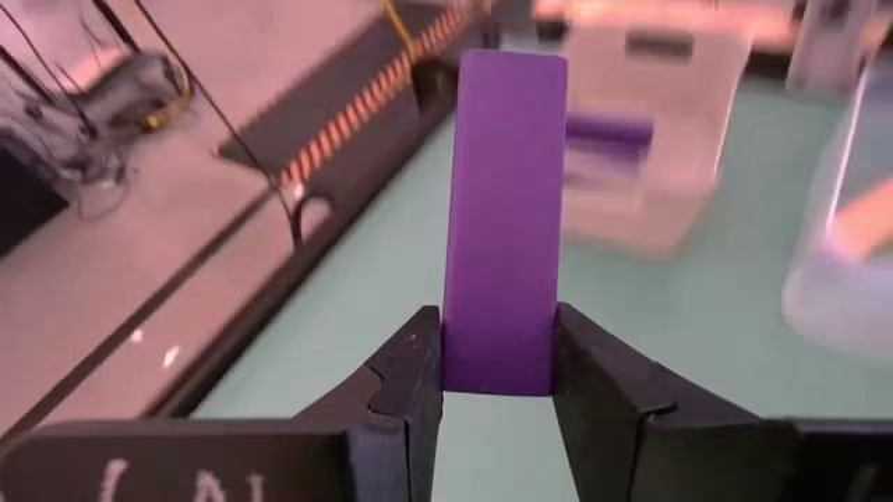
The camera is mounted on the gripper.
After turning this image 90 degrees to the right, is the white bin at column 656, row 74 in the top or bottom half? bottom
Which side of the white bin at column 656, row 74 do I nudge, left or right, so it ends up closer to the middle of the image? right
